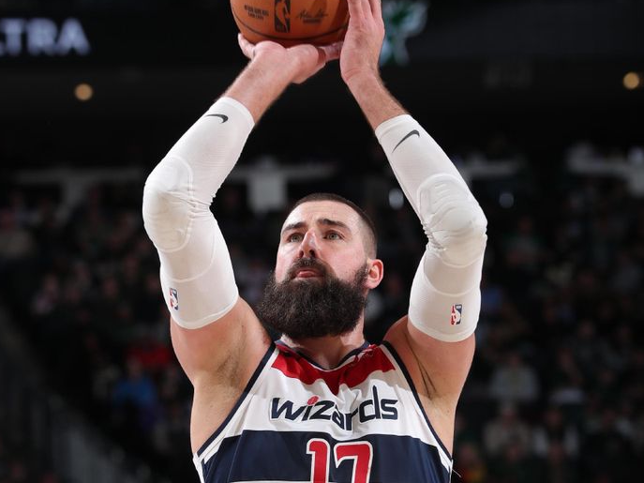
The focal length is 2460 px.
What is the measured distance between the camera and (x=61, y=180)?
121 feet

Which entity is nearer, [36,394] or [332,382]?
[332,382]

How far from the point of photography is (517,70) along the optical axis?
33.9 meters

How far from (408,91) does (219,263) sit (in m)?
28.4

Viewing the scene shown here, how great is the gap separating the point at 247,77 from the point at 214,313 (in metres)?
0.87

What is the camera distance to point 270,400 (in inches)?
294

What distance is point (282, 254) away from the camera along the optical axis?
807cm

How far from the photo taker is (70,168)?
3695 cm

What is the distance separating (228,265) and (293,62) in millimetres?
852

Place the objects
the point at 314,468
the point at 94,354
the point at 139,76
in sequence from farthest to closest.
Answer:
the point at 139,76 → the point at 94,354 → the point at 314,468

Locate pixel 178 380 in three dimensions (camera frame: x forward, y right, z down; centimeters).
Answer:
(2602, -152, 147)

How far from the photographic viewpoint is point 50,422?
86.9ft

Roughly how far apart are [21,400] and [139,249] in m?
2.85

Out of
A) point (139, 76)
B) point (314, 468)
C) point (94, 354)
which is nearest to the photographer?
point (314, 468)

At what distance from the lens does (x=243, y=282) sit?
2801 centimetres

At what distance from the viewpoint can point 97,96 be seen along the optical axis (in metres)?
35.3

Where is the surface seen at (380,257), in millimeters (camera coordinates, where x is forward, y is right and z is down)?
(28863, 682, 187)

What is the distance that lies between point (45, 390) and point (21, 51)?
4.12 metres

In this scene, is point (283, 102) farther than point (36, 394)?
Yes

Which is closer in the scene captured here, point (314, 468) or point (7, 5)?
point (314, 468)

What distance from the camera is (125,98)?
1405 inches

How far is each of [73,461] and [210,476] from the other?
1890 cm

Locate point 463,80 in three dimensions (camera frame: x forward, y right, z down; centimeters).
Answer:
(3484, 200, -228)
